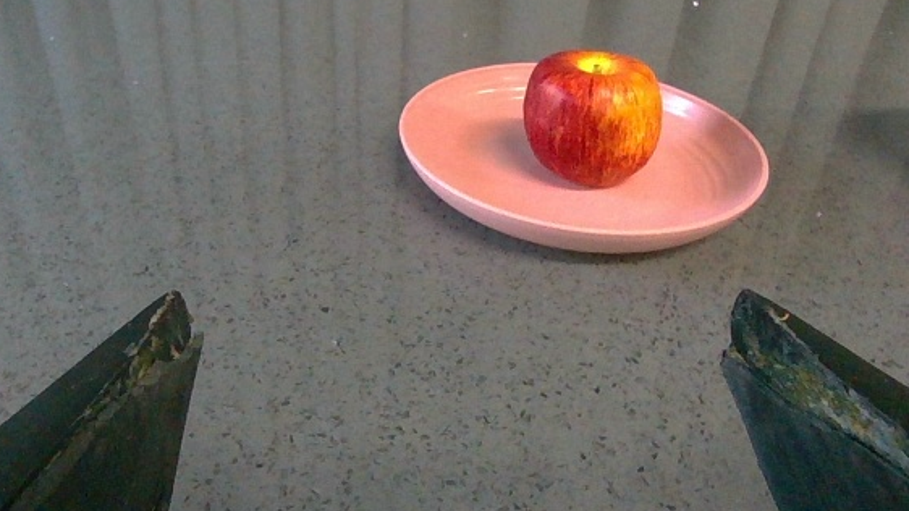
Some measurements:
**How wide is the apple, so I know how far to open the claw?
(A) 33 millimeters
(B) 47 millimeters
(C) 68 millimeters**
C

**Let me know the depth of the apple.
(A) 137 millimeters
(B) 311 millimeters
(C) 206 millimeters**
B

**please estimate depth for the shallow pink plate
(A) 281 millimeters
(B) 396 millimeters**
B

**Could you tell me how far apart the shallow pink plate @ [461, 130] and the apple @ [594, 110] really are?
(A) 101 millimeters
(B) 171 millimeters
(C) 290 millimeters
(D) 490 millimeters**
A

